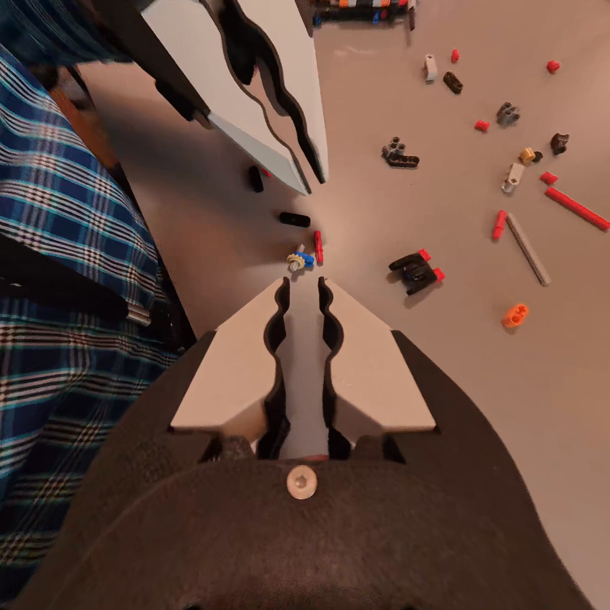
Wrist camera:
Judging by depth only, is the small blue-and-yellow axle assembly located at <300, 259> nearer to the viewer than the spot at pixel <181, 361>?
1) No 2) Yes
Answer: 1
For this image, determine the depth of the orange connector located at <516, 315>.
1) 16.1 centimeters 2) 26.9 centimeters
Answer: 1
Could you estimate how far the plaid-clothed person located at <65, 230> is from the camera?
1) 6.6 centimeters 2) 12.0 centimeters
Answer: 2
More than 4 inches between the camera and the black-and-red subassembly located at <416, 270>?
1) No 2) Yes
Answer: 2
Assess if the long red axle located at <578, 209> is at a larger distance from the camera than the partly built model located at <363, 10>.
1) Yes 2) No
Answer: 2
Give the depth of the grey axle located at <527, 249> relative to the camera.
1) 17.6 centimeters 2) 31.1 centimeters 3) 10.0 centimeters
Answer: 1
